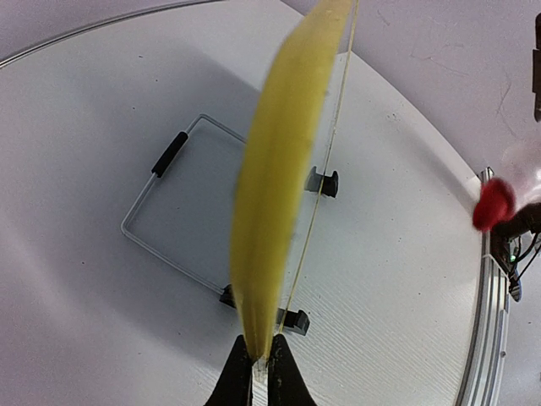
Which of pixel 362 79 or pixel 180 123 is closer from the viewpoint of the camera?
pixel 180 123

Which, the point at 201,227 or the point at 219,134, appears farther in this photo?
the point at 219,134

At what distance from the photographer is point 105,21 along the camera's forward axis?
13.70 inches

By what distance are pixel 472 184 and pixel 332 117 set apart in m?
0.402

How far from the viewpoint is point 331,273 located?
0.272 m

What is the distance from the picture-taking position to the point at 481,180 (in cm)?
58.1

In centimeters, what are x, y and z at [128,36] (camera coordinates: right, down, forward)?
(-19.3, -22.9, 33.6)

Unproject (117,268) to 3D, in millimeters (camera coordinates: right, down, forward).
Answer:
(-112, 54, 198)

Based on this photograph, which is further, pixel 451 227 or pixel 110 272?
pixel 451 227

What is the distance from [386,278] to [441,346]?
12.7 centimetres

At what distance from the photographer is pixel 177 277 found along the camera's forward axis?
0.214 m

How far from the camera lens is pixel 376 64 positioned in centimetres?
61.6

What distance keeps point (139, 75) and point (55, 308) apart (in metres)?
0.270

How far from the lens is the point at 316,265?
27.0 centimetres

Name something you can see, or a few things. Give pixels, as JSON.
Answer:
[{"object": "wire stand", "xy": [168, 154]}]

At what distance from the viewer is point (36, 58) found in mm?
257

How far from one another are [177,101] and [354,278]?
0.900 feet

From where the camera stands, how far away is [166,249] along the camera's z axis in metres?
0.221
